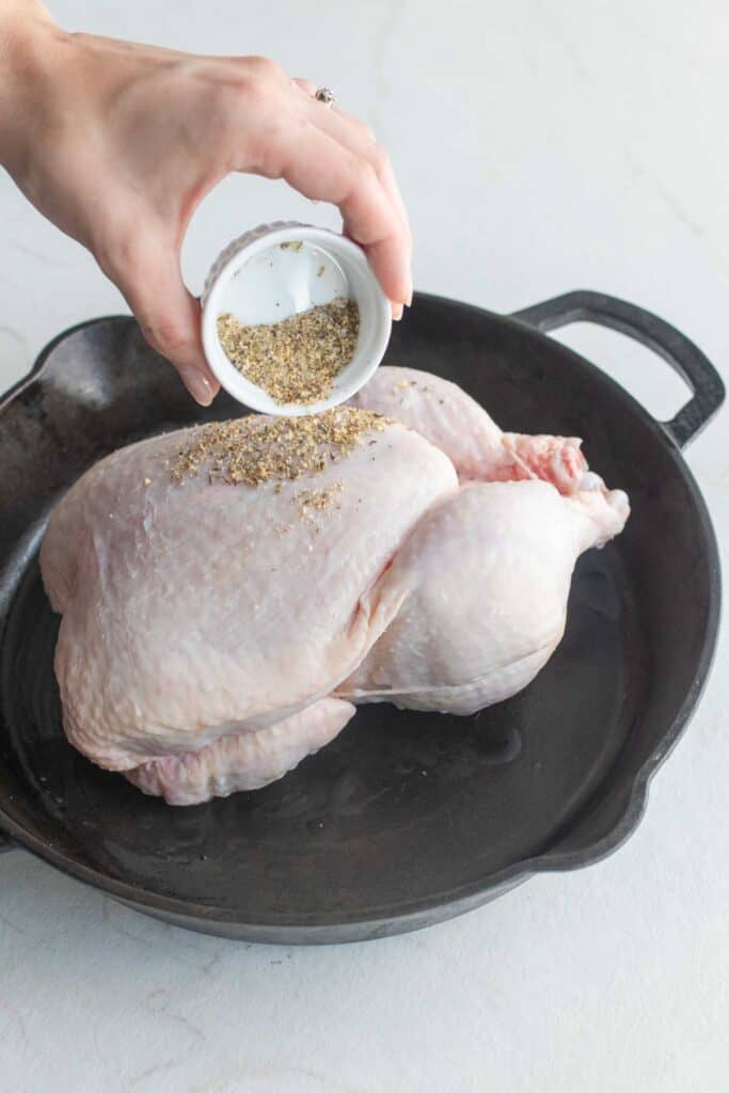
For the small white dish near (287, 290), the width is 6.9cm.
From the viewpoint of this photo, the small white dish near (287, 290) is 65.1cm away.
